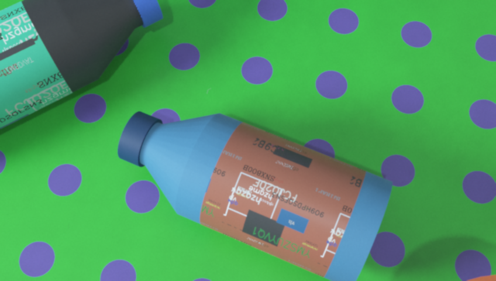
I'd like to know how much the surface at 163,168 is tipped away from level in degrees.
About 51 degrees
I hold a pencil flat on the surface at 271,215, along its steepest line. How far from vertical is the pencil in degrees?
About 55 degrees
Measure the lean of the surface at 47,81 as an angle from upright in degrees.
About 21 degrees
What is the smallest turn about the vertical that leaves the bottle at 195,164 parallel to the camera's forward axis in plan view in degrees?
About 65 degrees
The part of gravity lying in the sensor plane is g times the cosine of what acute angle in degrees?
About 68 degrees
